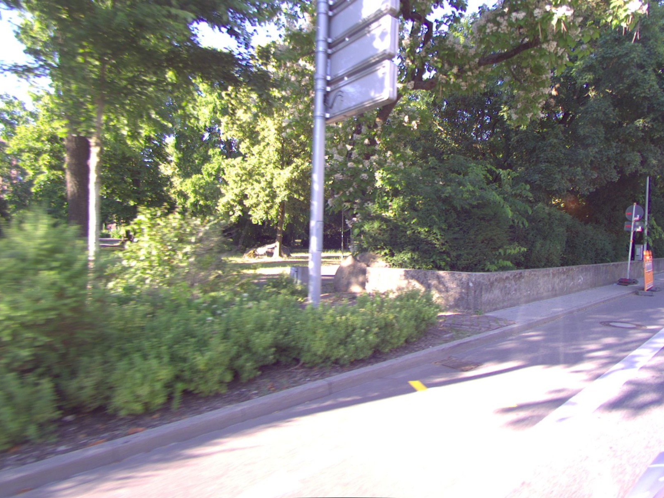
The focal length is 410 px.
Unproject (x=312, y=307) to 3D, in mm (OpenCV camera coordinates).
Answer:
(-373, 1067, 7876)

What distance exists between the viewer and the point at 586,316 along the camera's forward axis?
28.3ft

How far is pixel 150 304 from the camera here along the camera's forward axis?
4550 mm

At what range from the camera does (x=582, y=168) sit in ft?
47.9

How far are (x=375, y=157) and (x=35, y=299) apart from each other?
10251mm

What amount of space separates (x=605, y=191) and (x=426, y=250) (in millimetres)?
15376

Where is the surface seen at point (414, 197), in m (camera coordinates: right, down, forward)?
(2.05, -1.22, 10.08)

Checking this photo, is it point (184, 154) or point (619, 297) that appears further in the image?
point (184, 154)

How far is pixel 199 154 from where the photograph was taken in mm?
32562

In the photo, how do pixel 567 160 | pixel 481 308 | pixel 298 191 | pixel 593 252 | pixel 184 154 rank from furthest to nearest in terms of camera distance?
1. pixel 184 154
2. pixel 298 191
3. pixel 593 252
4. pixel 567 160
5. pixel 481 308

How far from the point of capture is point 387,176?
1113cm

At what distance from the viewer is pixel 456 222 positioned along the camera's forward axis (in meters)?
9.88

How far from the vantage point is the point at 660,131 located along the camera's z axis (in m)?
14.7

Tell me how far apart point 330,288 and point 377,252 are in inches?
77.6

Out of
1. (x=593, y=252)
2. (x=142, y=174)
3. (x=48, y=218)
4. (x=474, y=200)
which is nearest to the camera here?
(x=48, y=218)

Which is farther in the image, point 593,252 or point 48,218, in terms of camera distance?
point 593,252

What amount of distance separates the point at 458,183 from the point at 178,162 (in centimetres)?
2912

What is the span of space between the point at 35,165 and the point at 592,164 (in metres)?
26.6

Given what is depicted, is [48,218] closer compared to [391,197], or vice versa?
[48,218]

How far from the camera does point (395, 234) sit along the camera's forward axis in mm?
10071

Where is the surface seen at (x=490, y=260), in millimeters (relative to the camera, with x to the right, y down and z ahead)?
(3960, 277, 10133)

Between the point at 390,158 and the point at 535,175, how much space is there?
233 inches

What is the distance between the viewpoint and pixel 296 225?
35.4 metres
